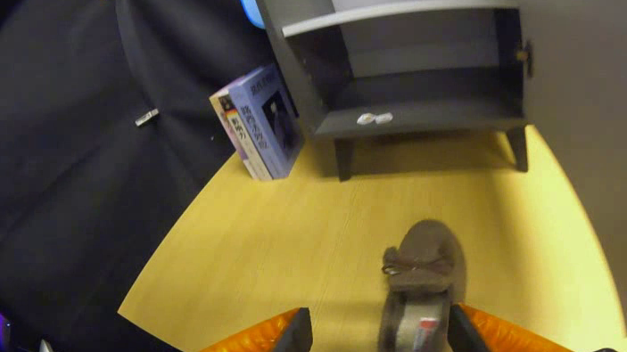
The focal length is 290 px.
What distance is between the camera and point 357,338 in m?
0.28

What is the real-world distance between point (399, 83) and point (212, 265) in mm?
542

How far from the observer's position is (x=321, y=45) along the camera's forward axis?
1.639ft

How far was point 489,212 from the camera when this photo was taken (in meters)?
0.37

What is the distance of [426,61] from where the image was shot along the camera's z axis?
58.0cm

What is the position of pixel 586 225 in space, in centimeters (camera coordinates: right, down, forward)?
(37.4, 7.3, 27.0)

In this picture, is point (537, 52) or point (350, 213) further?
point (350, 213)

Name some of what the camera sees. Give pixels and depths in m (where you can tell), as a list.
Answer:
- floor (265, 238): 0.496 m
- open cabinet (415, 118): 0.409 m
- shoe (423, 299)

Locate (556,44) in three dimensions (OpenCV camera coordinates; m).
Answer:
(0.227, -0.162, 0.187)

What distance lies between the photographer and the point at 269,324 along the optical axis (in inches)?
4.69

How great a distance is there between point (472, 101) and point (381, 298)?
36.9 centimetres

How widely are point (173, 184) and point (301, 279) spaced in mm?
871

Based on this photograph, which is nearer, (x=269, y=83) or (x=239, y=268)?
(x=239, y=268)

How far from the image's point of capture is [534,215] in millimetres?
327

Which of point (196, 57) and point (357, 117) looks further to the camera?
point (196, 57)

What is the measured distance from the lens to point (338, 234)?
0.44 m

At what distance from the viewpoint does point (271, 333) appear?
111mm

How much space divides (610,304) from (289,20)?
2.065 feet
